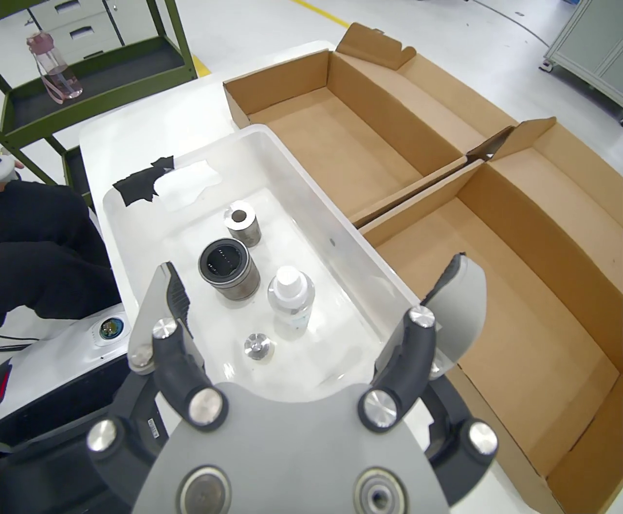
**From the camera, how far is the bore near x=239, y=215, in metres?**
It's about 0.282 metres away.

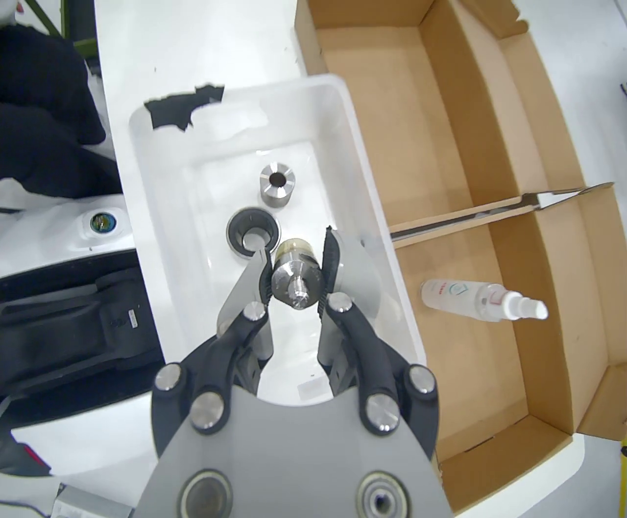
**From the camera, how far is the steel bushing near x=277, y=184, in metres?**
It's about 0.250 metres away.

